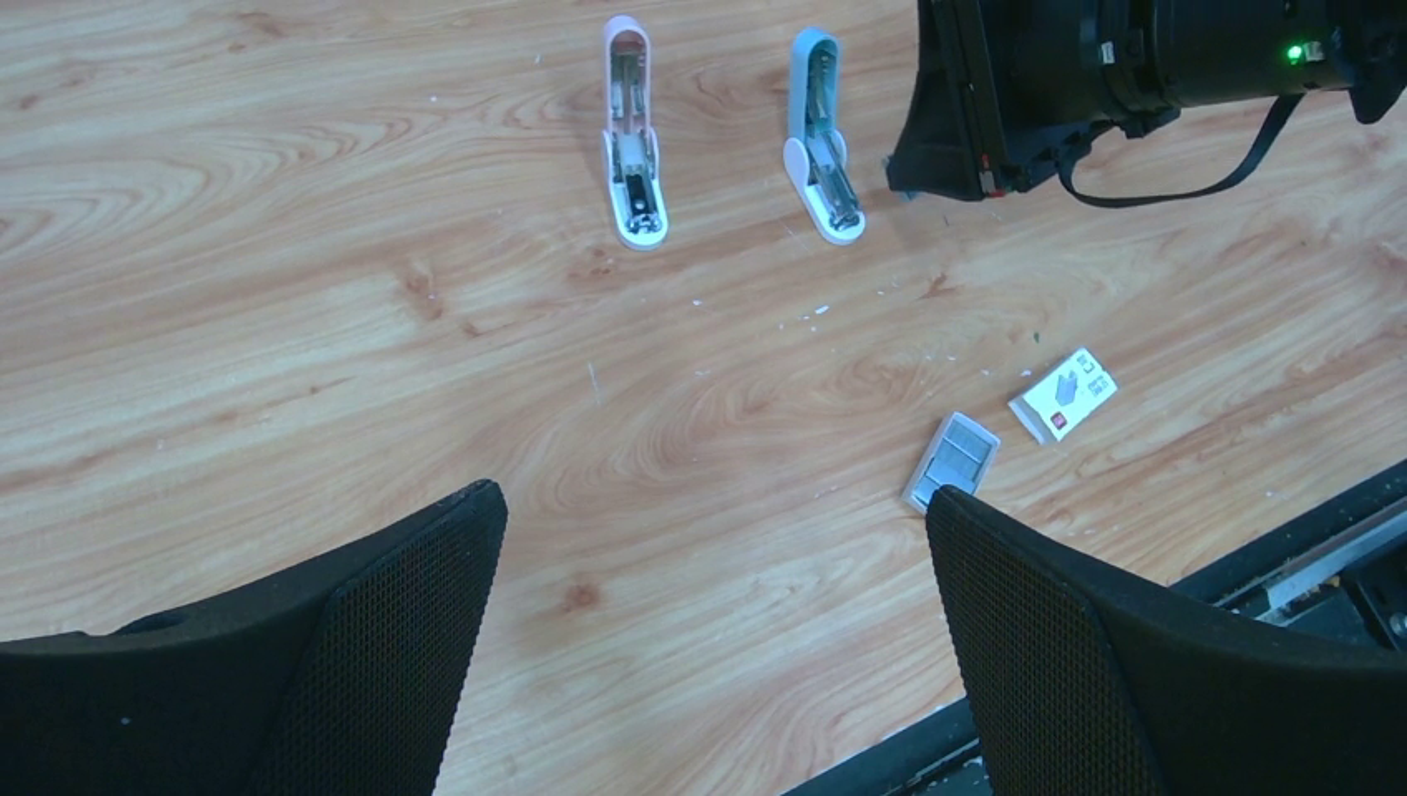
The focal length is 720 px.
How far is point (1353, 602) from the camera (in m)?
0.409
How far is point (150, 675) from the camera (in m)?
0.057
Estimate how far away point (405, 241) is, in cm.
36.3
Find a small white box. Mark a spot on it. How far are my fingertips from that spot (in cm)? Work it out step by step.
Where the fingertips would meet: at (712, 494), depth ≈ 14.9 cm
Small white box: at (1052, 407), depth ≈ 38.8 cm
Ahead = object depth - fingertip depth = 38.8 - 14.9 = 23.9 cm
Right of the fingertips ≈ 18.4 cm
Down from the fingertips ≈ -1.7 cm
Distance = sqrt(ahead^2 + right^2 + down^2) = sqrt(23.9^2 + 18.4^2 + (-1.7)^2) = 30.2 cm
